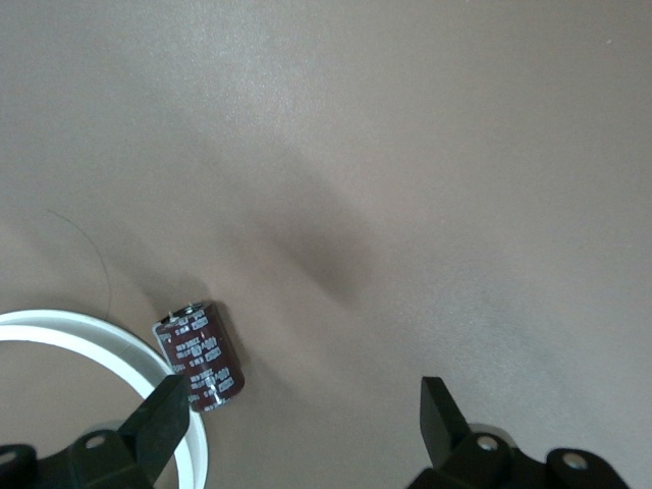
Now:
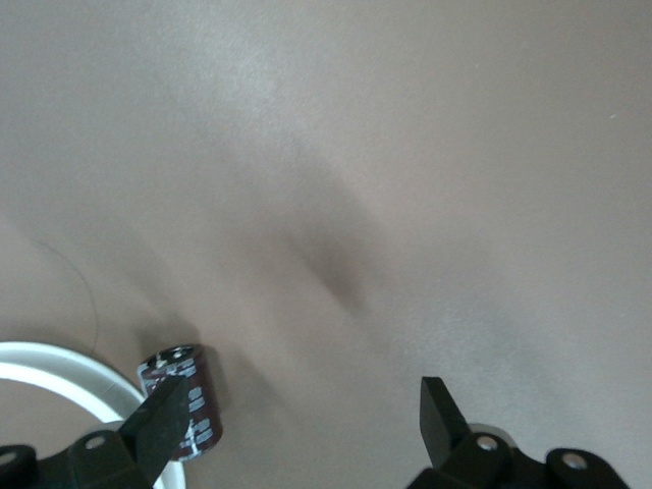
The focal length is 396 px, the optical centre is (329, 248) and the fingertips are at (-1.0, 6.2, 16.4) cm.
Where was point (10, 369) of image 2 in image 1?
[32, 332]
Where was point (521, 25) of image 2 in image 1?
out of view
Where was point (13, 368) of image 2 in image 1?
[35, 331]
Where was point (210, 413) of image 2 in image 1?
[228, 362]
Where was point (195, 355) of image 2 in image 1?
[205, 307]
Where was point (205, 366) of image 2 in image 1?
[216, 318]
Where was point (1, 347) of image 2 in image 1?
[20, 315]
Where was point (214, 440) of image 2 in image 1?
[236, 389]
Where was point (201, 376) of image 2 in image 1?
[213, 326]
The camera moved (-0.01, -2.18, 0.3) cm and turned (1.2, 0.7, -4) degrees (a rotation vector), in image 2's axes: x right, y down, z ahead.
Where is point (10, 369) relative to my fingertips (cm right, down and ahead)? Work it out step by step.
Match in image 1: (32, 332)
Lens distortion: small
Without the rotation = (32, 332) rotated by (-1.2, -0.7, 4) degrees = (18, 320)
Shift in y = 320 - 369 = -49 px
Pixels from centre = 320 - 248 = 72 px
Depth = (focal length * move down - pixels from centre * move ahead) / shift = (396 * (-2.18) - 72 * 0.3) / (-49) = (-863.28 - 21.6) / (-49) = -884.88 / (-49) = 18.1 cm
Right of the camera = (x - centre x) * depth / focal length = (10 - 329) * 18.1 / 396 = -14.6 cm
Down from the camera = (y - centre y) * depth / focal length = (369 - 248) * 18.1 / 396 = 5.5 cm
Offset = (right, down, depth) - fingertips = (-14.6, 5.5, 18.1) - (-1.0, 6.2, 16.4) = (-13.6, -0.7, 1.7) cm
Would closing now pinch that exact spot? no
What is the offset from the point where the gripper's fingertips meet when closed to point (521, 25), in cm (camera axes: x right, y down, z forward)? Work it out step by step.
Match in image 1: out of view, so can't triangulate
Depth by eye ≈ 18.0 cm
Right of the camera ≈ 8.8 cm
Down from the camera ≈ -10.3 cm
Offset = (right, down, depth) - fingertips = (8.8, -10.3, 18.0) - (-1.0, 6.2, 16.4) = (9.8, -16.5, 1.6) cm
Would closing now pinch that exact spot? no
